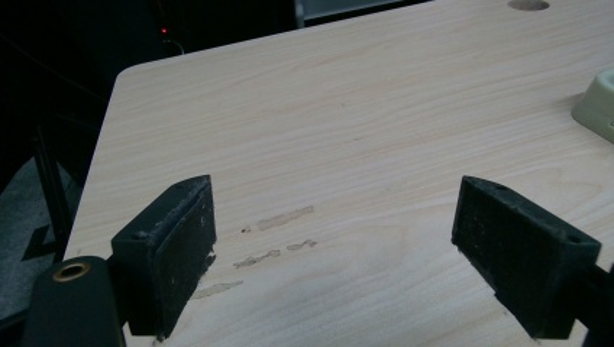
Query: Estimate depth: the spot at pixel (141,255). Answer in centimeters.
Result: 6.3 centimeters.
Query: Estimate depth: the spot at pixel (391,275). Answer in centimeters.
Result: 18.1 centimeters.
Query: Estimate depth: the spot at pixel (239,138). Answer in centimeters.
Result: 28.0 centimeters.
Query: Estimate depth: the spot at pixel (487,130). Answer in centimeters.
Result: 25.6 centimeters.
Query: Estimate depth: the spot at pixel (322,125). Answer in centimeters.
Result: 28.2 centimeters.
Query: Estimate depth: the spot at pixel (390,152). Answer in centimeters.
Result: 25.0 centimeters.
